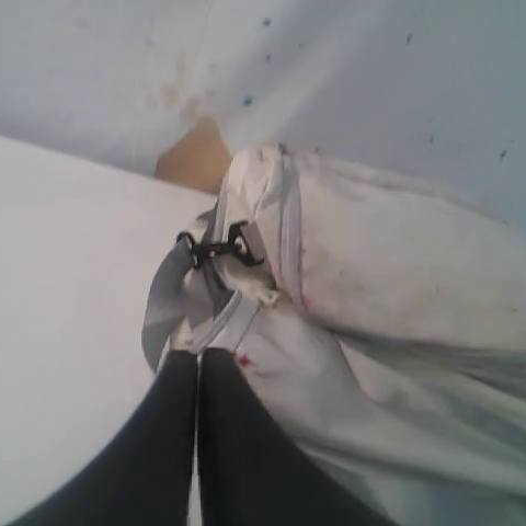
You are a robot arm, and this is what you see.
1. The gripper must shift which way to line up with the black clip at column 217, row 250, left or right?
Relative to the end effector, the black clip at column 217, row 250 falls on the right.
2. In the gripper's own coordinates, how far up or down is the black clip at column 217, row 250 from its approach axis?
For the arm to point straight at the black clip at column 217, row 250, its up/down shift in the tool frame is 0.136 m down.
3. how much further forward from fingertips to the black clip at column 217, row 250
Projected onto the approach axis, the distance from the fingertips to the black clip at column 217, row 250 comes to 0.419 m.
